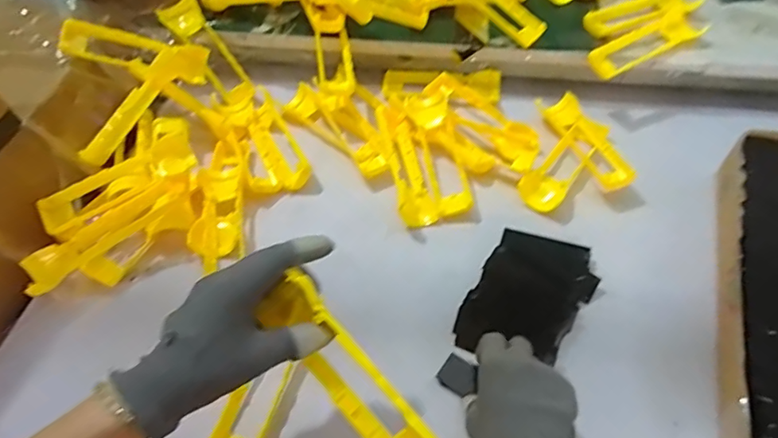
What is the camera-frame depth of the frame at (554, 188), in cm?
63.8
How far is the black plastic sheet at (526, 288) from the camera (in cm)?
52.5
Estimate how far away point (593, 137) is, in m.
0.647
